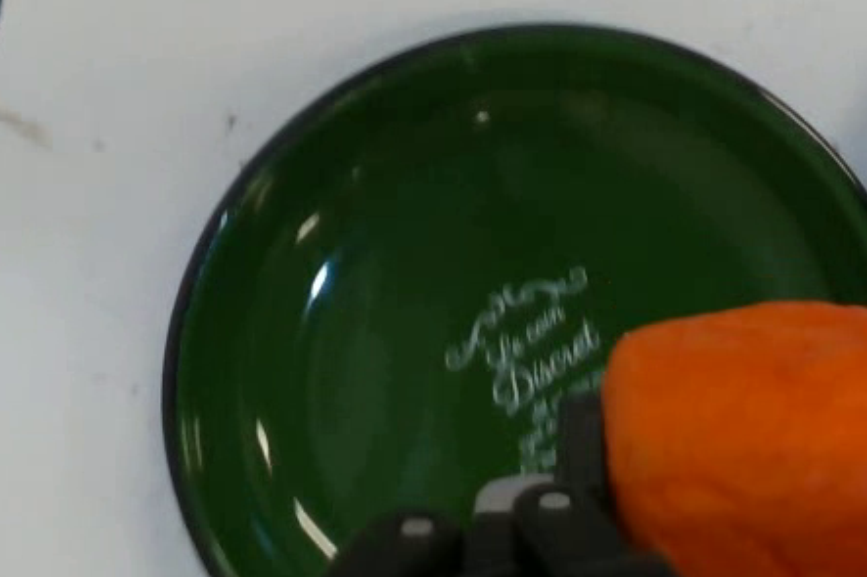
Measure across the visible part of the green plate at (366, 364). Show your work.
Real size ≈ 21.2 cm
Edges: (162, 427), (795, 118)
Size in pixels = √((795 - 162)² + (427 - 118)²) = 704 px
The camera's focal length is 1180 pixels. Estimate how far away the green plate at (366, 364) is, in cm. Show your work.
Depth = focal length × real size / size in pixels = 1180 × 21.2 / 704 = 35.5 cm
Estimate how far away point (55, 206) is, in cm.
40.4
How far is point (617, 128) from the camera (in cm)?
38.6
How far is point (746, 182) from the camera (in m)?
0.38
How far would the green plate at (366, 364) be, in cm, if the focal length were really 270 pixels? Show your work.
Depth = focal length × real size / size in pixels = 270 × 21.2 / 704 = 8.1 cm
